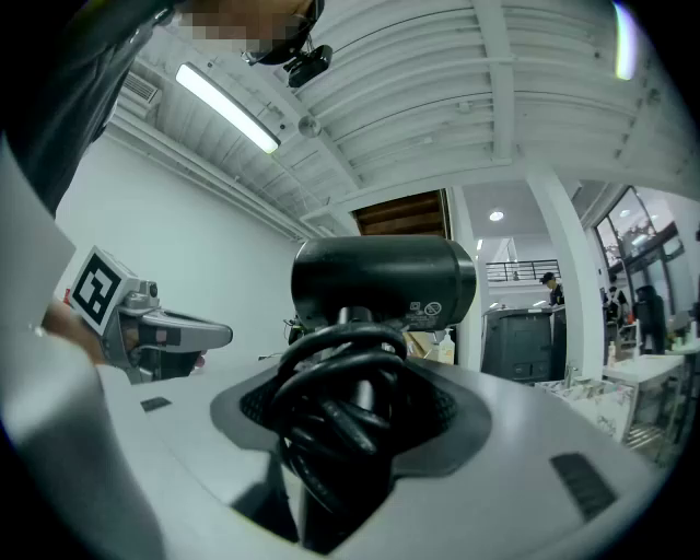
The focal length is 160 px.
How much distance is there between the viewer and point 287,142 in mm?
1495

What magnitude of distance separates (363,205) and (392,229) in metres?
0.562

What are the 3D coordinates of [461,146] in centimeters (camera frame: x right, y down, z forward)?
(114.2, -135.1, 125.3)

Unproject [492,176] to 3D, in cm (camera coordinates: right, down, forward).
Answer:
(145.5, -102.1, 122.3)

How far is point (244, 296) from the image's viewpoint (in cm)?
230.4

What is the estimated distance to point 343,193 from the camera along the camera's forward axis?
223.3 cm

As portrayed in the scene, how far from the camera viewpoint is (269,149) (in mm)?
1268

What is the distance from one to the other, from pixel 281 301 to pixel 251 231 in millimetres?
1342

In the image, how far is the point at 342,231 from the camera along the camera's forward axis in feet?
10.009

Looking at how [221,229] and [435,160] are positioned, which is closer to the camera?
[435,160]

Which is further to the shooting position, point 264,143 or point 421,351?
point 264,143

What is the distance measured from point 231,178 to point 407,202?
243.7cm

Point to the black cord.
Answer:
(335, 411)

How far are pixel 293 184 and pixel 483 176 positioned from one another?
2.395m

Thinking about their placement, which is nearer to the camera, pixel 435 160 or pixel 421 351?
pixel 421 351

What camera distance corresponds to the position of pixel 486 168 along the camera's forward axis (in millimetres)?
1181

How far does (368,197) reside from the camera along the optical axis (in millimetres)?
1955

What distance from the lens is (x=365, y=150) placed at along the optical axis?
155.5 cm
